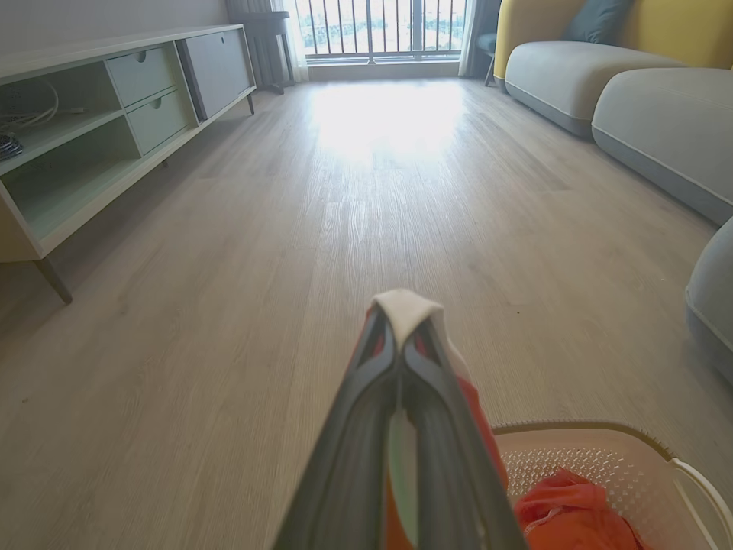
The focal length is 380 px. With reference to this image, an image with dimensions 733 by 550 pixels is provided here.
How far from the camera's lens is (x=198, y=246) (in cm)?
119.0

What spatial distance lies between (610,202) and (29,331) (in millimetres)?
1695

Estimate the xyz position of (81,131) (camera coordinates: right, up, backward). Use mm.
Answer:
(-766, 387, -1058)

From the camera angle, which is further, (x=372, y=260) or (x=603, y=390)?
(x=372, y=260)

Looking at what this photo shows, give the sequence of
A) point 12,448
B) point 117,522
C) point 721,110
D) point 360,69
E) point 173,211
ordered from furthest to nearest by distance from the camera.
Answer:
1. point 360,69
2. point 173,211
3. point 721,110
4. point 12,448
5. point 117,522

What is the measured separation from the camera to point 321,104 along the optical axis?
2.656 meters

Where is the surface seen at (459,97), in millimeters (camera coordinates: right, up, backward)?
(673, 1305, -2637)

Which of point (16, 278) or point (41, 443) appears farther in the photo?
point (16, 278)

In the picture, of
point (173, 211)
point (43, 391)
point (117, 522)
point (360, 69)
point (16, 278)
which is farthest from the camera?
point (360, 69)

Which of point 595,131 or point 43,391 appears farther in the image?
point 595,131

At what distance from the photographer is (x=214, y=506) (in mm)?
573

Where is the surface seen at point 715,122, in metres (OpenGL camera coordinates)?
(1.003, 0.441, -0.930)

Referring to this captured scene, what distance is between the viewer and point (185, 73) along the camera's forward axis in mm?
1555

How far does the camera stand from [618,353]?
0.693 meters

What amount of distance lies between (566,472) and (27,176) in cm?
164.0

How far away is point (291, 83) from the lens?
327.4 cm

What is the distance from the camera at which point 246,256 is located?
1.114 metres

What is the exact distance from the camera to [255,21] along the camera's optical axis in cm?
286.0

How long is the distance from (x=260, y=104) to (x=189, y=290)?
87.75 inches

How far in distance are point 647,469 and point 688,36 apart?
2.113m

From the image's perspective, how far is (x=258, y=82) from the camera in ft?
10.354

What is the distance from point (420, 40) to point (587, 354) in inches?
145.63

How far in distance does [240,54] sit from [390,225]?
166.0cm
